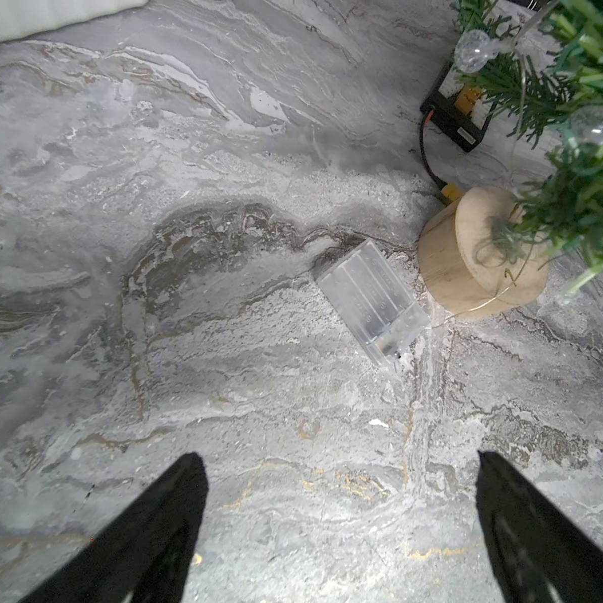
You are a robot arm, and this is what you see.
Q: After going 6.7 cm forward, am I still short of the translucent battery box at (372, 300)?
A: yes
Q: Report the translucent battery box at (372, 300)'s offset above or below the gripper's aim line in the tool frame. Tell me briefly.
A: You'd move 2.9 cm down.
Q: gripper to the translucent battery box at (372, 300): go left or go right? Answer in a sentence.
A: Aligning the TCP with the translucent battery box at (372, 300) requires a shift to the right.
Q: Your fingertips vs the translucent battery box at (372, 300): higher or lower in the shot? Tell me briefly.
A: In the shot, the fingertips appear lower than the translucent battery box at (372, 300).
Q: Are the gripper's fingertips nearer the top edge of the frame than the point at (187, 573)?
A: Yes.
